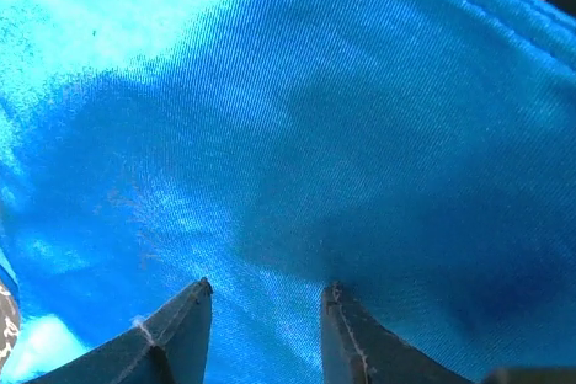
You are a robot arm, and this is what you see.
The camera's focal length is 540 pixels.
Q1. Distance, please: fingertips to the cloth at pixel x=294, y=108.
Options: 1.1 inches | 4.0 inches | 2.1 inches
A1. 2.1 inches

